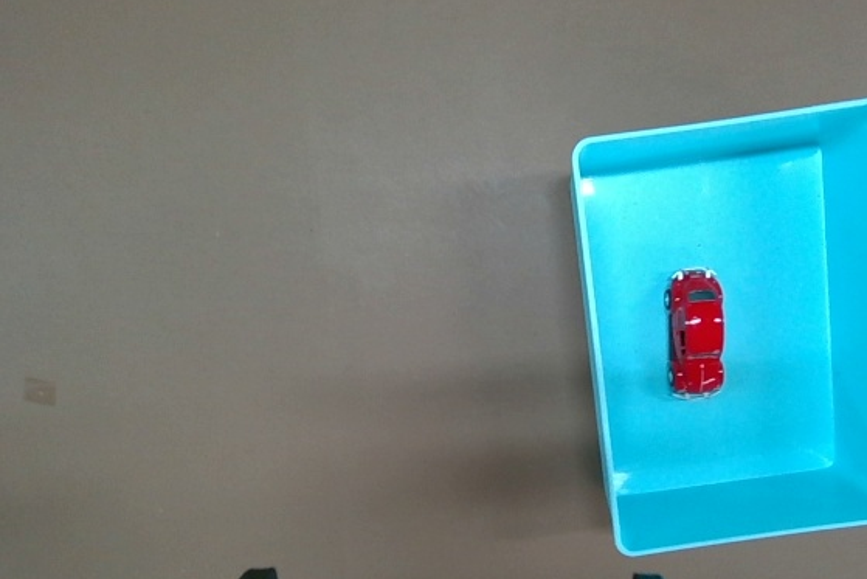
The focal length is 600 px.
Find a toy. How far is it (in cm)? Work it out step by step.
Pixel: (697, 331)
Edge pixels: (694, 271), (700, 395)
Span in the image = sqrt((700 - 694)^2 + (395 - 271)^2) = 124 px
Real span ≈ 10.7 cm
Depth = focal length * real span / span in the image = 600 * 10.7 / 124 = 51.8 cm
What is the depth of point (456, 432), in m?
0.56
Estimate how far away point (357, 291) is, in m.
0.54
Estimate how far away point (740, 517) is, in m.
0.50
